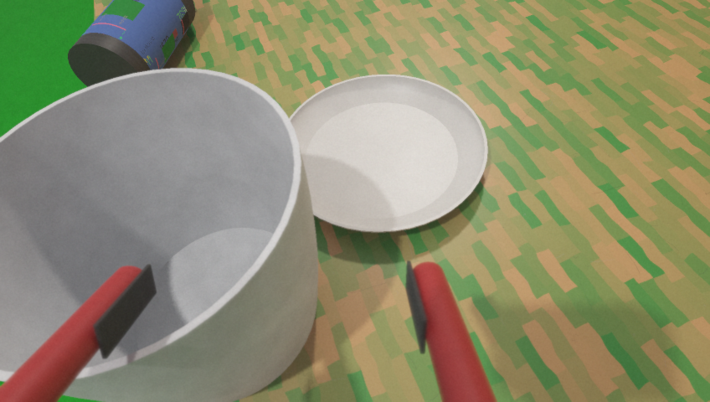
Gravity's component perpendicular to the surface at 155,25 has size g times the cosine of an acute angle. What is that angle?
63 deg.
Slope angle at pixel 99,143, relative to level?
87 deg.
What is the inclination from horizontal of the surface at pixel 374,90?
34 deg.
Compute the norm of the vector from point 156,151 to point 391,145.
17 cm.
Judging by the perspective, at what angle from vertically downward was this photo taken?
35 deg.
